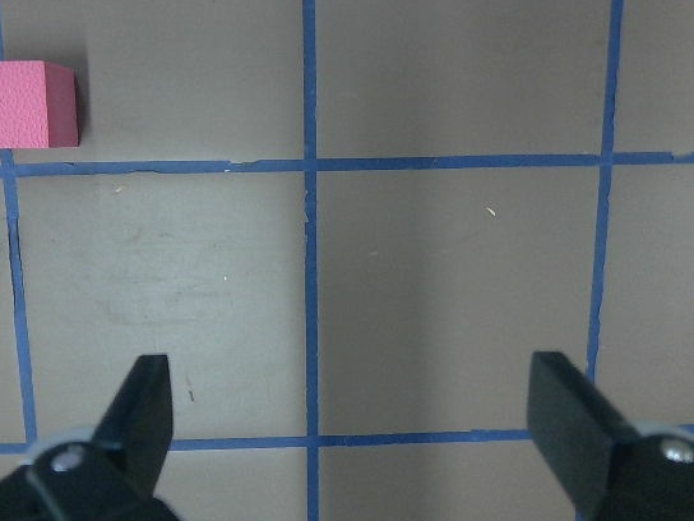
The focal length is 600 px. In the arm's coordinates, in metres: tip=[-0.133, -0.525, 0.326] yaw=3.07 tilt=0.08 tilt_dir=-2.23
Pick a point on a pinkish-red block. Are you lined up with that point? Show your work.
Pinkish-red block: pixel (17, 104)
Where the gripper would land: (311, 210)
Gap right in the image: about -0.202 m
Gap up in the image: about 0.085 m
Image right, in the arm's axes = (cos(yaw), sin(yaw)) = (cos(3.07), sin(3.07)) = (-0.997, 0.072)
Image up, in the arm's axes = (-sin(yaw), cos(yaw)) = (-0.072, -0.997)
Move = gap right * image right + gap up * image up = -0.202 * (-0.997, 0.072) + 0.085 * (-0.072, -0.997) = (0.195, -0.099) m
Goal = tip + move = (-0.133, -0.525) + (0.195, -0.099) = (0.062, -0.624) m
Length of the move = sqrt(0.195^2 + (-0.099)^2) = 0.219 m
Lined up (within 0.02 m)? 0.219 >= 0.02, so no
